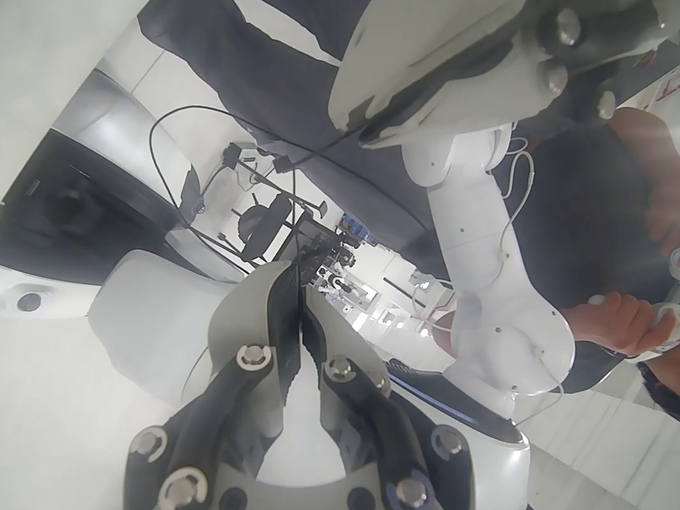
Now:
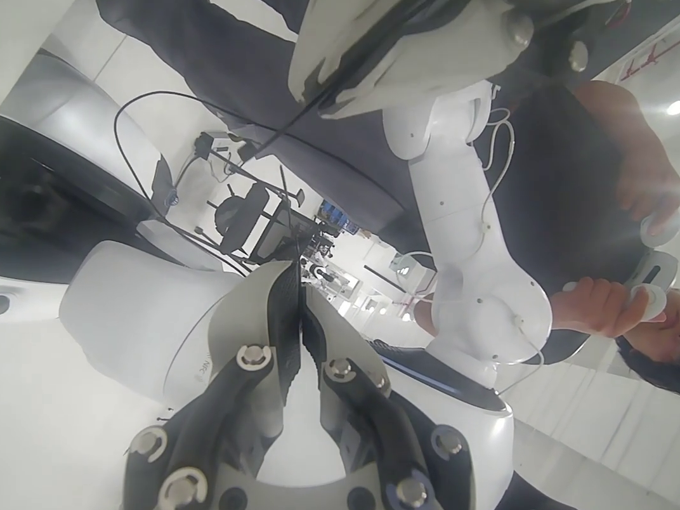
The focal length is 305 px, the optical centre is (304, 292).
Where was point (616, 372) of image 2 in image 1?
[642, 403]
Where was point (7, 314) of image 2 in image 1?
[37, 312]
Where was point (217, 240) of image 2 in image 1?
[239, 247]
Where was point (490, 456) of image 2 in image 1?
[504, 488]
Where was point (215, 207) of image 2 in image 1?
[239, 215]
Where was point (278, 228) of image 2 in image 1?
[299, 237]
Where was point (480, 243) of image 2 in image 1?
[499, 272]
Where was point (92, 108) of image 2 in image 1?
[129, 120]
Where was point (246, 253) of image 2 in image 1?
[266, 261]
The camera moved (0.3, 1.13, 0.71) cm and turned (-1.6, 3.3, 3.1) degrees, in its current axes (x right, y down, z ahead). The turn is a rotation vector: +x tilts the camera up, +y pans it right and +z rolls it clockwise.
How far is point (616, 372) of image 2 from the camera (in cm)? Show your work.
Same point in image 1: (642, 403)
Lens distortion: too large to triangulate
Depth by eye ≈ 383.4 cm
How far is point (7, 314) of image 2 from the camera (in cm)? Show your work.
Same point in image 1: (37, 312)
Lens distortion: too large to triangulate
Depth by eye ≈ 65.1 cm
